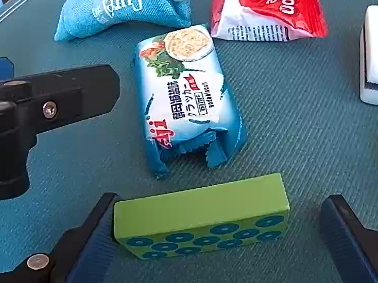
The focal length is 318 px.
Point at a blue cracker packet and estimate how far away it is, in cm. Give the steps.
Location: (187, 93)
Edge pixels: (138, 112), (228, 90)
Apparent size = sqrt((228 - 138)^2 + (112 - 90)^2) = 93 px
Real size: about 4.3 cm
Distance = focal length * real size / apparent size = 318 * 4.3 / 93 = 14.7 cm
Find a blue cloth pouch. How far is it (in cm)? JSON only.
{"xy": [117, 5], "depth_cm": 19.2}
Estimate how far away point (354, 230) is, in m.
0.086
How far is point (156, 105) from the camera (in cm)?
14.2
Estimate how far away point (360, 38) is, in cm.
18.2
